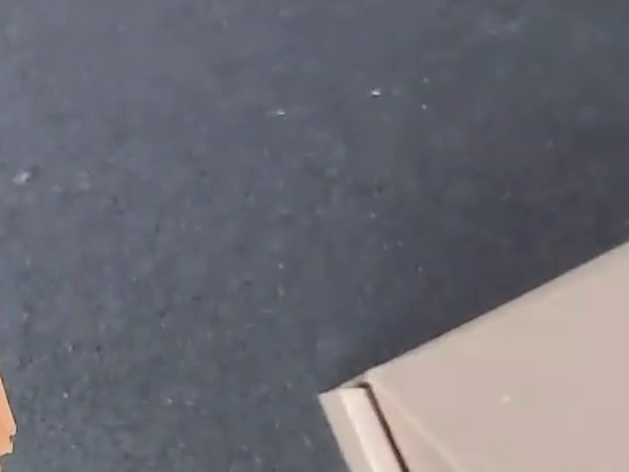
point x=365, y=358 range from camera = 30 centimetres
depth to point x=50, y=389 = 29 centimetres
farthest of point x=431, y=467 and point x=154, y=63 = point x=154, y=63
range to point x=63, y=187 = 30 centimetres
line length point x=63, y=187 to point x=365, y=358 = 12 centimetres
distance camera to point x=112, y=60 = 32 centimetres
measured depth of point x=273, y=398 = 29 centimetres
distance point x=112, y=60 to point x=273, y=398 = 14 centimetres
